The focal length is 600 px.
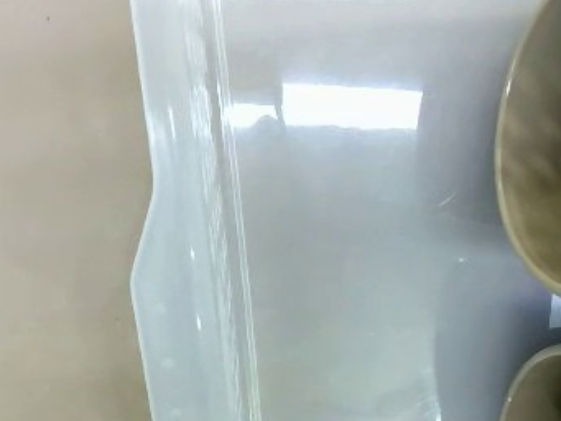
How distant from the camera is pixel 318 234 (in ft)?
0.613

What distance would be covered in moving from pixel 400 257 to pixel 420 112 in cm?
4.7

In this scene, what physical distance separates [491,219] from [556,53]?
2.43 inches

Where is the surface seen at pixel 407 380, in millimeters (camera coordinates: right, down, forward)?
(45, 58, 200)

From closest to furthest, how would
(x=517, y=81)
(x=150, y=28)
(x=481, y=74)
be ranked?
(x=150, y=28) < (x=517, y=81) < (x=481, y=74)

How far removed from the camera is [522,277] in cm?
19.5

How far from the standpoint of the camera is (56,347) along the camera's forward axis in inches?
7.37

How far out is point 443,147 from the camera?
0.609 feet

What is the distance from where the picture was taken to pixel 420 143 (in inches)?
7.27

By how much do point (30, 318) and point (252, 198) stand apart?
8.5 cm

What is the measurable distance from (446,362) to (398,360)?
18 millimetres

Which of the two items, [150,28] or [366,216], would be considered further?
[366,216]

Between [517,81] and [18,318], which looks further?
[18,318]

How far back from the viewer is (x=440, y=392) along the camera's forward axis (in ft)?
0.655

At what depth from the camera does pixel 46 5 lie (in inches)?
6.55

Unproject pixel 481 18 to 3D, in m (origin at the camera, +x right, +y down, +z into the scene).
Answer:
(0.063, -0.061, 0.174)

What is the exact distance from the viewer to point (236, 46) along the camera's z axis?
0.172 m

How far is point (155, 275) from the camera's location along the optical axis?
0.097 metres

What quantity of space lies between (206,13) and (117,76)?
0.107 ft

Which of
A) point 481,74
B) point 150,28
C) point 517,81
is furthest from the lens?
point 481,74

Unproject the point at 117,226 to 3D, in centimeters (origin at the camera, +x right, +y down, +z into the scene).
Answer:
(-5.1, 0.4, 18.1)

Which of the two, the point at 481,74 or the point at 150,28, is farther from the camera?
the point at 481,74

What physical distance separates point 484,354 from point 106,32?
0.166 metres
